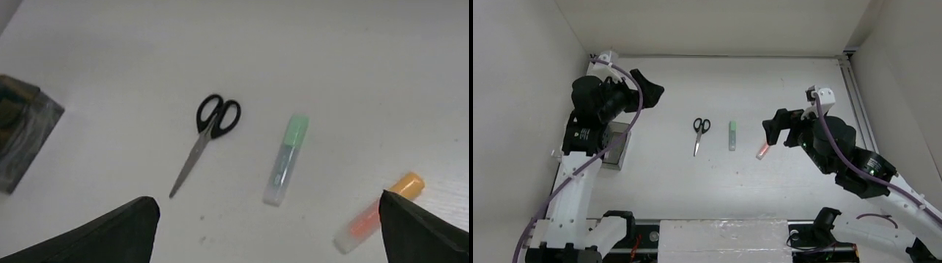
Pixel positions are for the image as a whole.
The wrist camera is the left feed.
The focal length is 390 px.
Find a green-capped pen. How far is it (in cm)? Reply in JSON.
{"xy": [286, 172], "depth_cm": 48.4}
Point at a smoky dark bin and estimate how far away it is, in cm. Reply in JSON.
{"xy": [14, 136], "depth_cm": 55.6}
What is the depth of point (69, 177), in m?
0.56
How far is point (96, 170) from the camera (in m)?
0.55
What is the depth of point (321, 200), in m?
0.47
